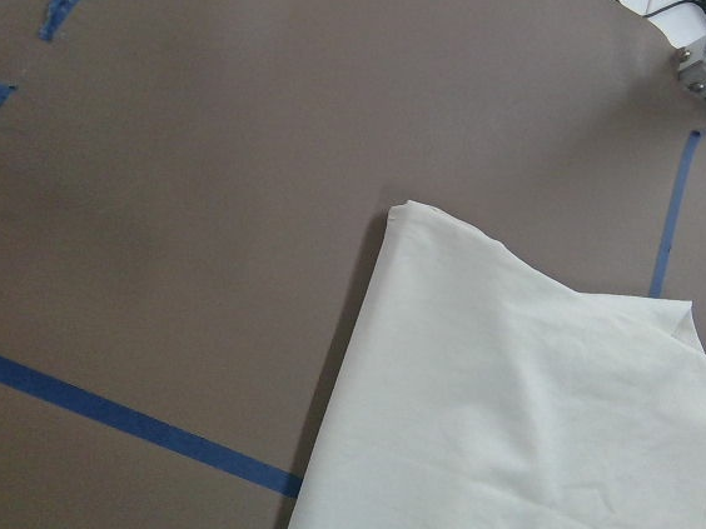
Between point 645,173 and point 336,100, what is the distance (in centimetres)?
23.9

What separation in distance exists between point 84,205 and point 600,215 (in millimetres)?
318

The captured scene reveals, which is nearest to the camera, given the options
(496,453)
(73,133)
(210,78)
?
(73,133)

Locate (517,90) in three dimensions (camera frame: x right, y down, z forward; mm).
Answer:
(110, -117, 387)

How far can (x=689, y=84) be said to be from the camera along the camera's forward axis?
443 mm

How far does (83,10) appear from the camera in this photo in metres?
0.292

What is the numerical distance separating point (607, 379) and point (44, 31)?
374 millimetres

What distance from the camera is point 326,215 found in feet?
1.051

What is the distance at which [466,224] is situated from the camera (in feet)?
1.153

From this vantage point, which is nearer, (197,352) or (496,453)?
(197,352)

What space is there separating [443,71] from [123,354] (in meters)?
0.250

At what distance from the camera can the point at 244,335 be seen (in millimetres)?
292

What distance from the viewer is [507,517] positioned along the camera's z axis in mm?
326

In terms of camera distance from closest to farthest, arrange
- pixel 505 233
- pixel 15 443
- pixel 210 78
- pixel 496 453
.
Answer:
pixel 15 443
pixel 210 78
pixel 496 453
pixel 505 233

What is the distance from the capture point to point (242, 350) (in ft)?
0.954

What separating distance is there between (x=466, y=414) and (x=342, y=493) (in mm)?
83

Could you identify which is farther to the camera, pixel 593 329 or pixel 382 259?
pixel 593 329

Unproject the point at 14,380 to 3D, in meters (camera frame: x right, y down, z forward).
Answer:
(-0.145, 0.050, 0.253)

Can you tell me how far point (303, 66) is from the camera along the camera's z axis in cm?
33.1

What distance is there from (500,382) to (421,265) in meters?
0.083

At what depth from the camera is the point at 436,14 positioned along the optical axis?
1.224 feet

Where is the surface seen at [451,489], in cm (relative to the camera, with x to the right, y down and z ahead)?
(5.4, 12.3, 31.6)

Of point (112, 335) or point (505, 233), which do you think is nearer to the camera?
point (112, 335)
